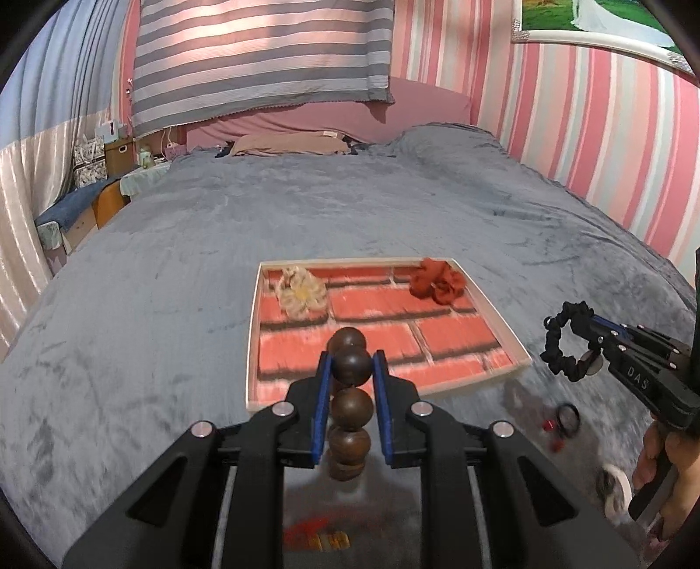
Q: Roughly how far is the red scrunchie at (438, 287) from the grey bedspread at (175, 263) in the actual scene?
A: 18.3 in
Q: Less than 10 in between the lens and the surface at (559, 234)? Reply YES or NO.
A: NO
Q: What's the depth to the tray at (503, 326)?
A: 13.1 in
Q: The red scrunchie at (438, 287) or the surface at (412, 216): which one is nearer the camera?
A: The red scrunchie at (438, 287)
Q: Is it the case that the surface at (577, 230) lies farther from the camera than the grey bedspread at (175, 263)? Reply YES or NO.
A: YES
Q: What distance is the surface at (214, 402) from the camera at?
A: 9.4 in
